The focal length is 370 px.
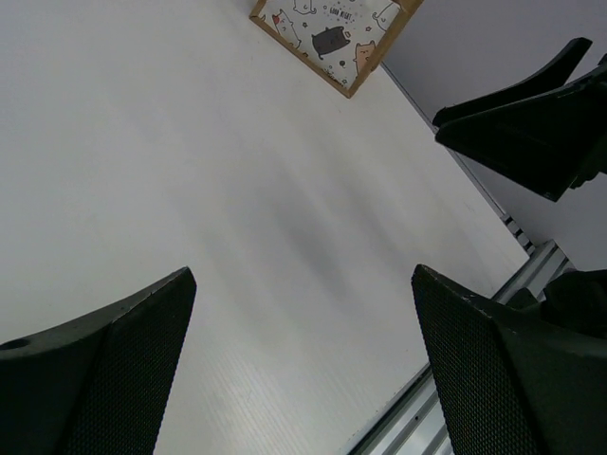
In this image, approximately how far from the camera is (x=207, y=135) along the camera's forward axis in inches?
17.66

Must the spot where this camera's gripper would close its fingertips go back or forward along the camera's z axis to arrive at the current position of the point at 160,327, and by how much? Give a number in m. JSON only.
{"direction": "back", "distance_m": 0.035}

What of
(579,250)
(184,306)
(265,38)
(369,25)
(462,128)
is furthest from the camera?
(579,250)

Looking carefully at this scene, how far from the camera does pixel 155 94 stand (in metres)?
0.443

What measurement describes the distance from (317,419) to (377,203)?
0.304m

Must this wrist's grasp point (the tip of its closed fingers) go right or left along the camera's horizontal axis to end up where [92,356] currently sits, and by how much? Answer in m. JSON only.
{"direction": "left", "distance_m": 0.044}

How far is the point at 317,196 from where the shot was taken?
0.485 metres

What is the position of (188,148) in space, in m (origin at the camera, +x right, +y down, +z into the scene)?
(-0.137, -0.095, 0.426)

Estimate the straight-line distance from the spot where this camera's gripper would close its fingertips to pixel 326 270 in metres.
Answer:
0.286

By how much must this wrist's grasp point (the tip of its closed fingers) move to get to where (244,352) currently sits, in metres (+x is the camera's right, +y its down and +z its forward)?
(-0.056, 0.095, 0.193)

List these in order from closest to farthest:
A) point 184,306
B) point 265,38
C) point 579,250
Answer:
point 184,306
point 265,38
point 579,250

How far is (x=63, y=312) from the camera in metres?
0.291

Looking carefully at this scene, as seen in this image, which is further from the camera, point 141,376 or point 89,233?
point 89,233

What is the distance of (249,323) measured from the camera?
358 mm

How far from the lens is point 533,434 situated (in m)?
0.072

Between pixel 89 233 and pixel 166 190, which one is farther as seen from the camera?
pixel 166 190

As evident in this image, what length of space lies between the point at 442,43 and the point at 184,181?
64.5 cm

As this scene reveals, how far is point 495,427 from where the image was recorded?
3.29 inches

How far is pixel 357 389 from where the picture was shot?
377 millimetres

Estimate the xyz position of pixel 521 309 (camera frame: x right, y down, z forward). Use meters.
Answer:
(0.321, 0.118, 0.550)

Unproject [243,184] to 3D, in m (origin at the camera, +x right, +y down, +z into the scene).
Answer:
(-0.075, -0.054, 0.437)

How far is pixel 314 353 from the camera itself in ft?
1.228

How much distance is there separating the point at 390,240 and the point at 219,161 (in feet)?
0.815

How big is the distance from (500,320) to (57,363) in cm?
9.4

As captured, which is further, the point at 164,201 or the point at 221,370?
the point at 164,201

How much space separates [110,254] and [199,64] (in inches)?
12.02

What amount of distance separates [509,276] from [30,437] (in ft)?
2.186
